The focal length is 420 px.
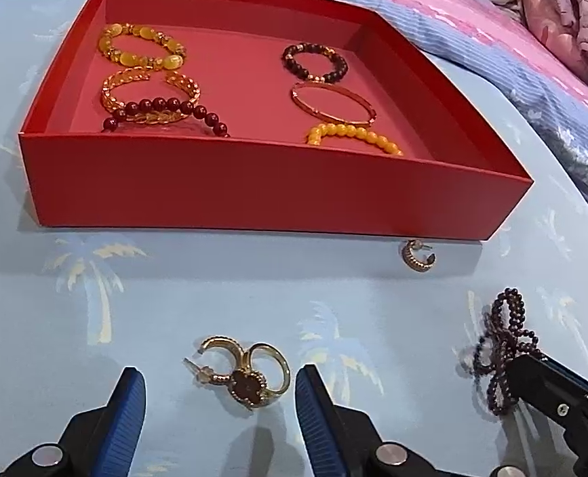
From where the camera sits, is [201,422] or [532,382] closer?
[201,422]

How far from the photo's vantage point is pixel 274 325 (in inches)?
6.27

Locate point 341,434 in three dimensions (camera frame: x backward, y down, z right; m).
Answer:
(-0.086, 0.044, 0.012)

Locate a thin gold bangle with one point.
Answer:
(331, 103)

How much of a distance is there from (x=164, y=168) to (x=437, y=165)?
0.114 meters

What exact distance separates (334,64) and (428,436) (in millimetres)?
299

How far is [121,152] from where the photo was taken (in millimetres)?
134

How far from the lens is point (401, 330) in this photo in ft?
0.577

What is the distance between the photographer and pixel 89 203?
14.9 cm

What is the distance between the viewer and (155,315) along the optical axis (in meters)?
0.146

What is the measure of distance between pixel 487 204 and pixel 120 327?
18.6 centimetres

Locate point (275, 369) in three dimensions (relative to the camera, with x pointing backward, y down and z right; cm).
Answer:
(-14.7, 4.8, -0.6)

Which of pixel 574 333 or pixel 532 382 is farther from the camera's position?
pixel 574 333

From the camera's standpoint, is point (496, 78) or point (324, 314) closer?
point (324, 314)

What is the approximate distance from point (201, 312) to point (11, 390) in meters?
0.076

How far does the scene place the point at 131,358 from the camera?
132 millimetres

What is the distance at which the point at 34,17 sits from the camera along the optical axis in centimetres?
29.4

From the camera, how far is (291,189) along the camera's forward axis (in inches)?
6.62

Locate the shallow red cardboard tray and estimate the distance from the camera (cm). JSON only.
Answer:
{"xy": [266, 196], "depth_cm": 16.9}
